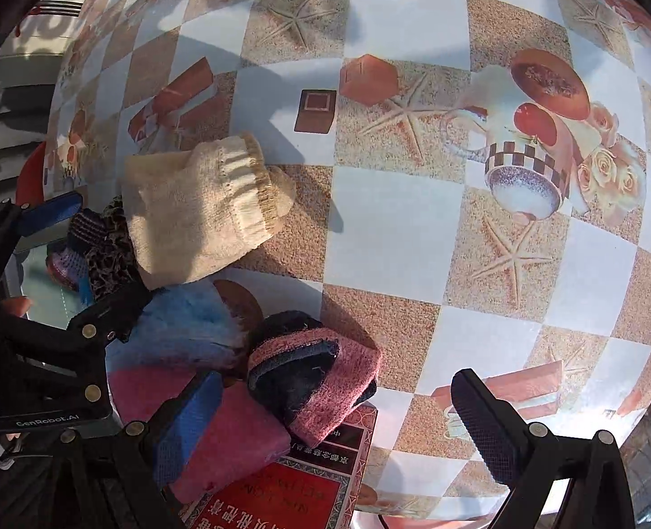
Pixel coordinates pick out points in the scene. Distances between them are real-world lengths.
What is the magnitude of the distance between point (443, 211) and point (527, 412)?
0.154 m

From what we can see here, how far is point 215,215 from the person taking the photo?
104mm

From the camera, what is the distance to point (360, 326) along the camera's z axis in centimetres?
15.5

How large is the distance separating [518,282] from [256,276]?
0.151 m

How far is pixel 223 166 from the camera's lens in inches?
4.09

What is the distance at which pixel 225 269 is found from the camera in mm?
171

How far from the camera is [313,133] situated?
13.4cm

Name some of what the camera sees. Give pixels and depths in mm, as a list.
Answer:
- red box (278,509): 91 mm

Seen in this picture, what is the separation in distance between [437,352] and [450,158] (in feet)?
0.348

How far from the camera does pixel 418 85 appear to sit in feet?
0.368

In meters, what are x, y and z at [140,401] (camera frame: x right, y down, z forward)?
(-0.109, 0.076, 0.120)

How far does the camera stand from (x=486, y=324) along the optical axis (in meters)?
0.133

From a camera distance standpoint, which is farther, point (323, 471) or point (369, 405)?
point (369, 405)

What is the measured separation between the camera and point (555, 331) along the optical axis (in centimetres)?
11.9

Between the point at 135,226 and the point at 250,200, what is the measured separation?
0.051 m

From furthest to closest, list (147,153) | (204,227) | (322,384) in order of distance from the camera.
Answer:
(147,153) → (322,384) → (204,227)

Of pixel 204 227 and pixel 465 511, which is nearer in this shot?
pixel 204 227

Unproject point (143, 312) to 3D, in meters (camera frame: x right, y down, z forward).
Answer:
(-0.112, 0.026, 0.141)
